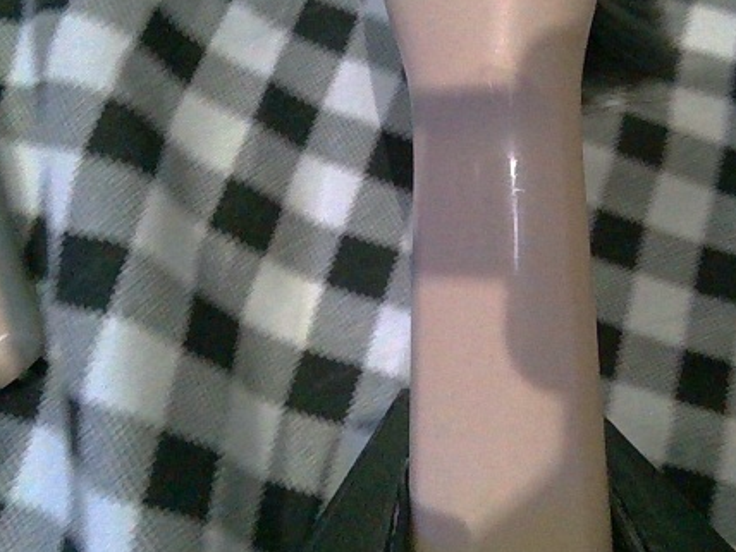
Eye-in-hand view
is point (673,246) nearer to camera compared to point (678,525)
Nope.

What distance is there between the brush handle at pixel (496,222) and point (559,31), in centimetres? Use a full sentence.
The brush handle at pixel (496,222) and point (559,31) sit about 3.0 cm from each other.

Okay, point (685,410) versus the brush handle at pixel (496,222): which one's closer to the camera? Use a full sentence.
Between the brush handle at pixel (496,222) and point (685,410), the nearer to the camera turns out to be the brush handle at pixel (496,222).

